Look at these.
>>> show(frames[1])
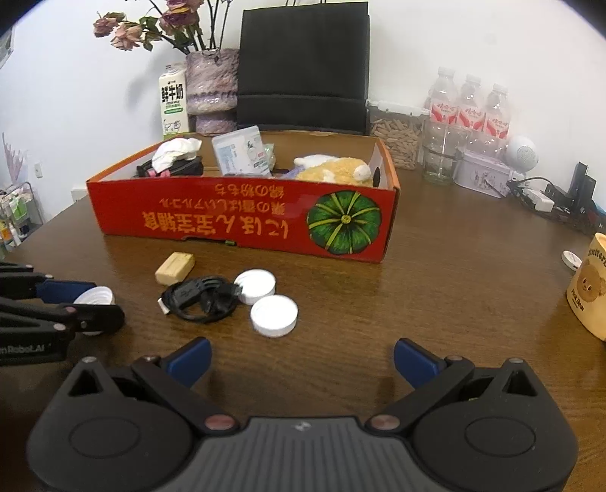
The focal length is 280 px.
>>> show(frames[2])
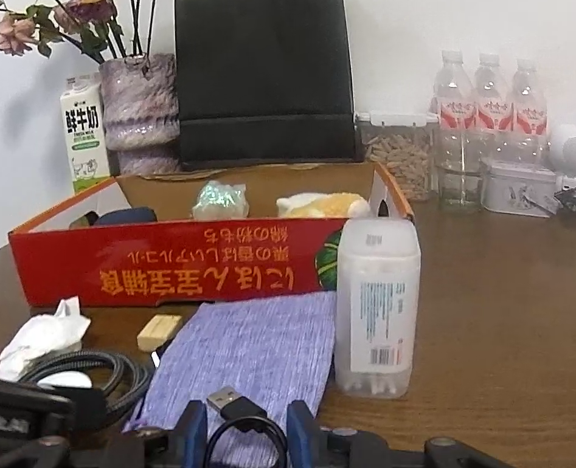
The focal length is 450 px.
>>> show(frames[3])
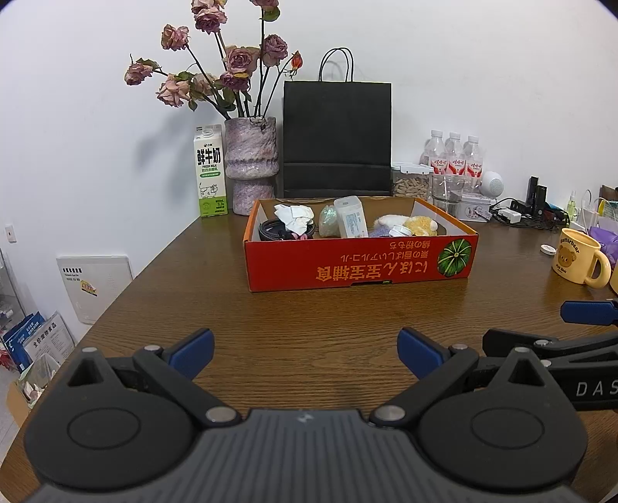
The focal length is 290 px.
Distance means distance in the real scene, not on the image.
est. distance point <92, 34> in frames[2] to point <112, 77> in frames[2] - 0.09 m
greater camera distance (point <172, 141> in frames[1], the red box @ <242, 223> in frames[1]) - Point <172, 141> in frames[1]
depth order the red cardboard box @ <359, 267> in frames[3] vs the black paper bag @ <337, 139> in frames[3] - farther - The black paper bag
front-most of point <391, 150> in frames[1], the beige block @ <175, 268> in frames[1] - The beige block @ <175, 268> in frames[1]
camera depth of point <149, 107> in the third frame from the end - 0.64 m
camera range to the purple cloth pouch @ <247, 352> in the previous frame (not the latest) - 0.23 m
